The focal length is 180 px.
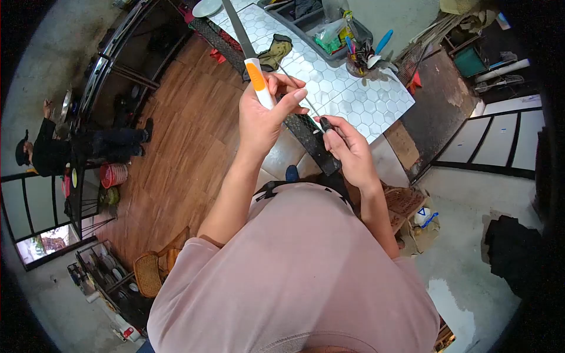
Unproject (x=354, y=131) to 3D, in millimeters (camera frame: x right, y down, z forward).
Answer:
(132, -68, 269)

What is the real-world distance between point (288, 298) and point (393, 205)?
0.958 m

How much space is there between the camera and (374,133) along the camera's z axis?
65.8 cm

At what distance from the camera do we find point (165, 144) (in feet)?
5.124

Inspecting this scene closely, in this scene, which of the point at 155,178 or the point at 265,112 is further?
the point at 155,178

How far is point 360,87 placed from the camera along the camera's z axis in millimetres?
649

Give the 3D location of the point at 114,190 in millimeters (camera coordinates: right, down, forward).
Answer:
(-1969, 217, 1584)

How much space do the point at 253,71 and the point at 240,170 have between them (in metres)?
0.145

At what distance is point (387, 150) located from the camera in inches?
49.89

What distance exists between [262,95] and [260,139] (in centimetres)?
6.2

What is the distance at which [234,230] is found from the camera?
1.121 ft

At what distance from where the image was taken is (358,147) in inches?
10.54

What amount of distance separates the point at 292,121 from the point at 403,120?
1195 millimetres

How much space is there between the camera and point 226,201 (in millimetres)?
302

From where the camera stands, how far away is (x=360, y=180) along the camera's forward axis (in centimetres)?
27.6

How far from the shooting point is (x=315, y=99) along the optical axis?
2.267 ft

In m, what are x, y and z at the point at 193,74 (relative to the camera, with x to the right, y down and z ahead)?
(-0.804, -0.989, 1.476)

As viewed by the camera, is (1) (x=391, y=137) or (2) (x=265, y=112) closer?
(2) (x=265, y=112)

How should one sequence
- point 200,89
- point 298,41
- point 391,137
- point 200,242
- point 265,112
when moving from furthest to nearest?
1. point 200,89
2. point 391,137
3. point 298,41
4. point 200,242
5. point 265,112

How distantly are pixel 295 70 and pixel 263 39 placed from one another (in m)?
0.240

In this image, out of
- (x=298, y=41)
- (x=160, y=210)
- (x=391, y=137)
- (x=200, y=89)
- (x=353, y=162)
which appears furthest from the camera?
(x=160, y=210)

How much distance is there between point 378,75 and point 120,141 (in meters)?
2.360

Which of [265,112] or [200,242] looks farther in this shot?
[200,242]
